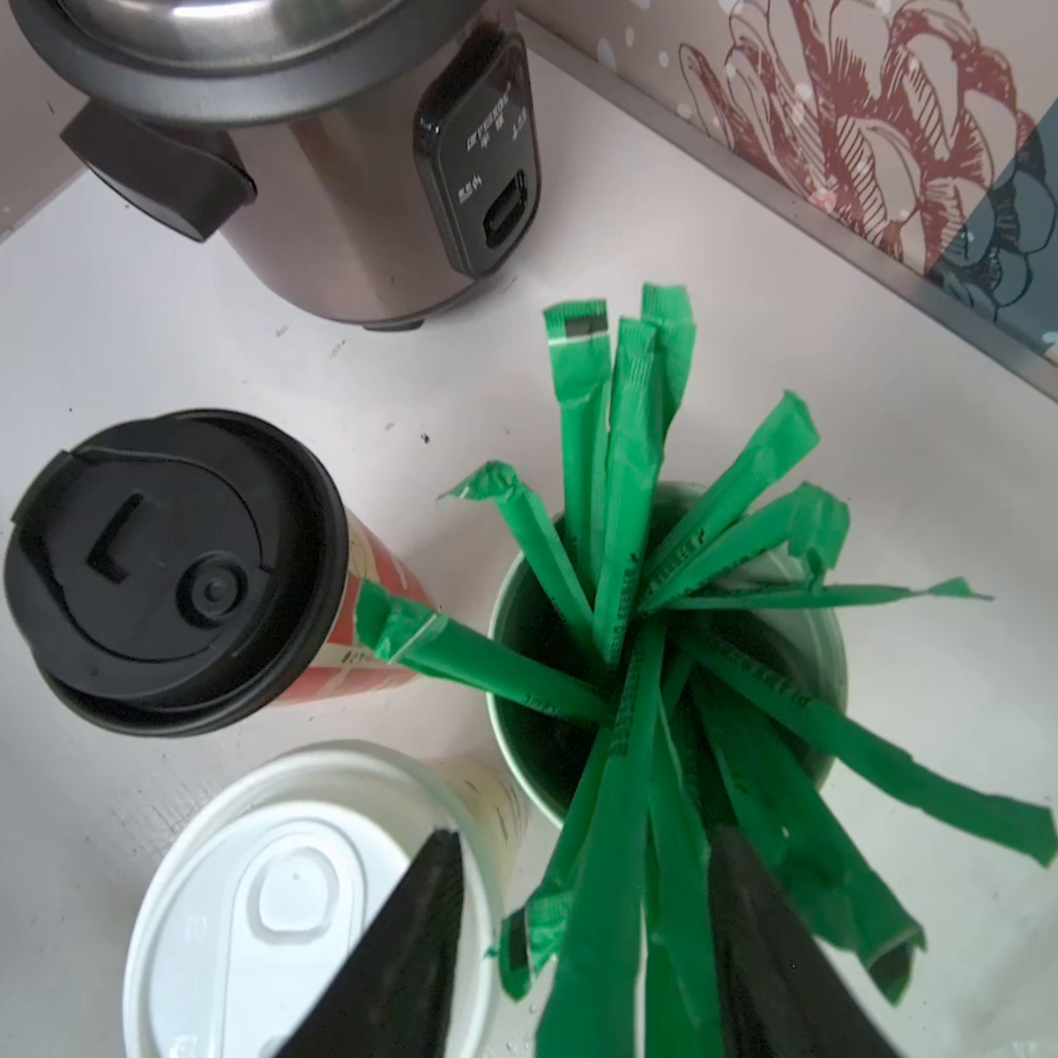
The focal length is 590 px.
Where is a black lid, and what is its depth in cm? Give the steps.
Position in the image: (175, 563)
Opposite edges: (109, 428), (255, 709)
Size in pixels = sqrt((255 - 109)^2 + (709 - 428)^2) = 317 px
Real size: about 8.3 cm
Depth = focal length * real size / size in pixels = 590 * 8.3 / 317 = 15.4 cm
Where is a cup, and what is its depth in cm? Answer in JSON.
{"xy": [516, 626], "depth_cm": 18.7}
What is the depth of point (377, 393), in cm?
37.0
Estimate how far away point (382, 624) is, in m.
0.129
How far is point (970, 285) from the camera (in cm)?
38.9
